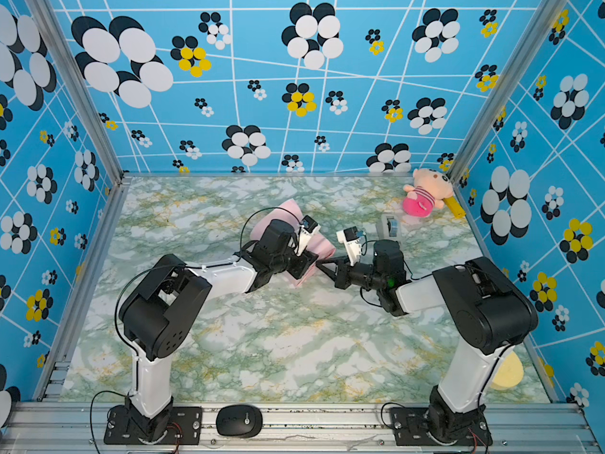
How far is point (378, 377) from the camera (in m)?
0.818
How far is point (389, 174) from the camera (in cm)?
126.0
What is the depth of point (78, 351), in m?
0.860
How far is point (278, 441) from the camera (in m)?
0.739
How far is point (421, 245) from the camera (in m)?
1.045
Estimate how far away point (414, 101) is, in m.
1.045
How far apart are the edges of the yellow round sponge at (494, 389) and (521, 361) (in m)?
0.096
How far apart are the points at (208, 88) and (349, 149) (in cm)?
50.4
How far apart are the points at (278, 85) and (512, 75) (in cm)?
62.9
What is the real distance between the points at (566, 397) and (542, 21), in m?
0.879
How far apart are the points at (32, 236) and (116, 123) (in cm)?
43.6
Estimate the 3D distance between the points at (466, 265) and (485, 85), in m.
0.673
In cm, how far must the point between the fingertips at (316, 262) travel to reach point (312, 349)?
21.5
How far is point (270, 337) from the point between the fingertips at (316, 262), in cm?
22.5
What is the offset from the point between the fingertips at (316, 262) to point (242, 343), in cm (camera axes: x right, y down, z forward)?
-19.4, 18.8, -6.8
